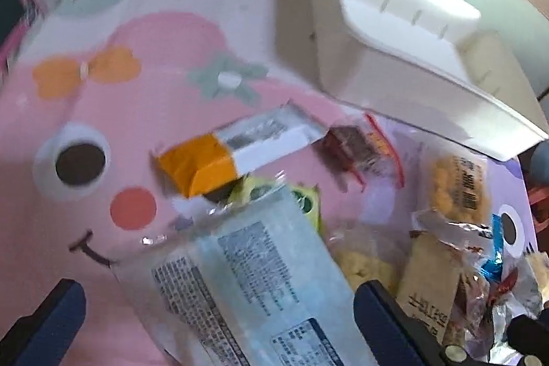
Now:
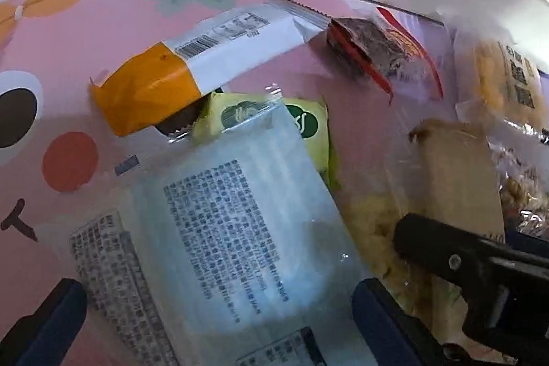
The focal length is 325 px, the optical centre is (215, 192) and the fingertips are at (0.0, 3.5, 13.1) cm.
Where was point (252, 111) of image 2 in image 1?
[270, 190]
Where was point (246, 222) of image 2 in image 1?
[270, 257]
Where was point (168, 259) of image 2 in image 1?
[224, 281]
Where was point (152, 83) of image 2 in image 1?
[208, 164]
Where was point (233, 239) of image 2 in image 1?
[262, 267]
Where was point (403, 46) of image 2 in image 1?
[378, 148]
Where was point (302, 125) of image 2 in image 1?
[302, 204]
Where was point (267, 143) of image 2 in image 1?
[279, 210]
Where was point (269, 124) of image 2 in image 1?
[280, 197]
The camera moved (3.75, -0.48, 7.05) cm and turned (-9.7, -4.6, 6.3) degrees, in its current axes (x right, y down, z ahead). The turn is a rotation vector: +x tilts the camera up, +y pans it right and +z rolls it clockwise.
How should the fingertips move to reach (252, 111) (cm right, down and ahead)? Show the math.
In image 1: (270, 190)
Lens distortion: small
With the camera's turn undone = (270, 190) rotated by (9.7, 4.6, -6.3) degrees = (295, 126)
Disparity in x = 295 - 252 = 43 px
Pixels from centre = 295 - 215 = 80 px
Depth = (focal length · move right - pixels from centre · move ahead) / disparity = (325 · 3.75 - 80 · 7.05) / 43 = (1218.75 - 564) / 43 = 654.75 / 43 = 15.2 cm
Right of the camera = (x - centre x) · depth / focal length = (252 - 215) · 15.2 / 325 = 1.7 cm
Down from the camera = (y - centre y) · depth / focal length = (111 - 192) · 15.2 / 325 = -3.8 cm
From the fingertips = (right, down, depth) - fingertips = (1.7, -3.8, 15.2) - (0.0, 3.5, 13.1) = (1.7, -7.3, 2.1) cm
Between the fingers? no
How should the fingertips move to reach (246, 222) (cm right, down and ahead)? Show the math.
In image 1: (270, 257)
Lens distortion: small
With the camera's turn undone = (270, 257) rotated by (9.7, 4.6, -6.3) degrees = (300, 194)
Disparity in x = 300 - 246 = 54 px
Pixels from centre = 300 - 215 = 85 px
Depth = (focal length · move right - pixels from centre · move ahead) / disparity = (325 · 3.75 - 85 · 7.05) / 54 = (1218.75 - 599.25) / 54 = 619.5 / 54 = 11.5 cm
Right of the camera = (x - centre x) · depth / focal length = (246 - 215) · 11.5 / 325 = 1.1 cm
Down from the camera = (y - centre y) · depth / focal length = (222 - 192) · 11.5 / 325 = 1.1 cm
From the fingertips = (right, down, depth) - fingertips = (1.1, 1.1, 11.5) - (0.0, 3.5, 13.1) = (1.1, -2.4, -1.6) cm
Between the fingers? no
